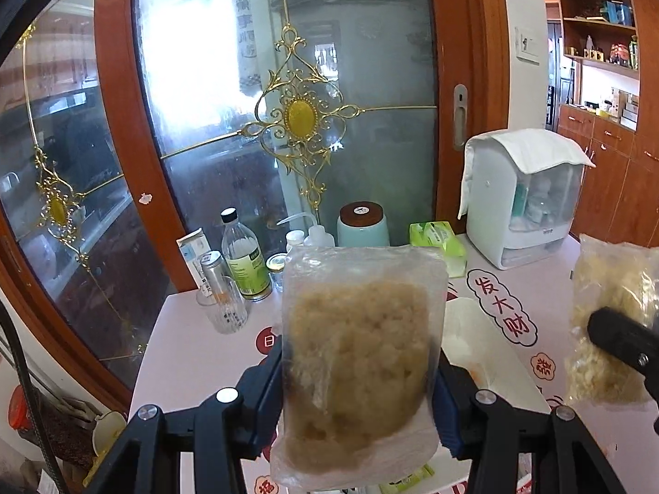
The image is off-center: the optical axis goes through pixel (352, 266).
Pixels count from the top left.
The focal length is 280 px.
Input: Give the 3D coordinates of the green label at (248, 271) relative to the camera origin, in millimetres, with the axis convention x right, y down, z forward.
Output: (-200, 2, 519)
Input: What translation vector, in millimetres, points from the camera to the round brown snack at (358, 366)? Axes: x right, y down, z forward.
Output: (2, 33, 92)
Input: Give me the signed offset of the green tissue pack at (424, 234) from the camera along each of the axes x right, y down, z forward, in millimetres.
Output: (154, -78, 590)
